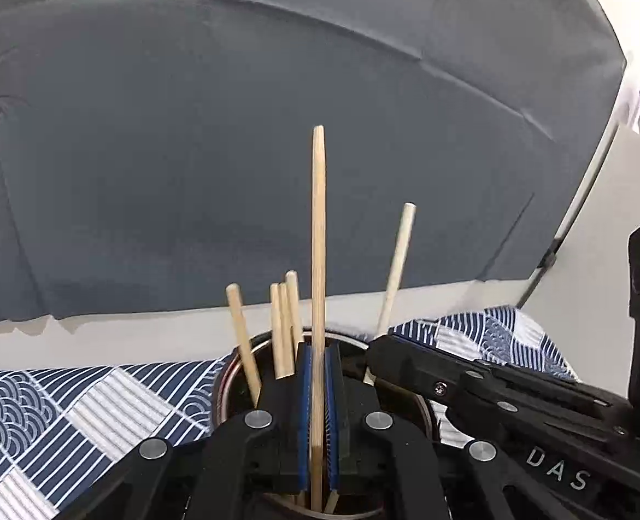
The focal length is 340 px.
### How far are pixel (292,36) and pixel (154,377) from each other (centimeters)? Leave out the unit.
32.1

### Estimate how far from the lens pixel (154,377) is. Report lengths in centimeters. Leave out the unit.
27.7

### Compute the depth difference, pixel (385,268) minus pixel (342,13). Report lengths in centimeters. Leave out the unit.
23.1

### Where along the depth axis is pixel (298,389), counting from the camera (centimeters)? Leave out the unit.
9.0

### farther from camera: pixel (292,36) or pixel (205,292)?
pixel (205,292)

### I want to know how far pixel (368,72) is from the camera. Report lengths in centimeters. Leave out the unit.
26.6

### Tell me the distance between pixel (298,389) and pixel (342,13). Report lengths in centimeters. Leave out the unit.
27.3

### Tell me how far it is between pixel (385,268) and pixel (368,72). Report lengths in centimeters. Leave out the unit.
26.2

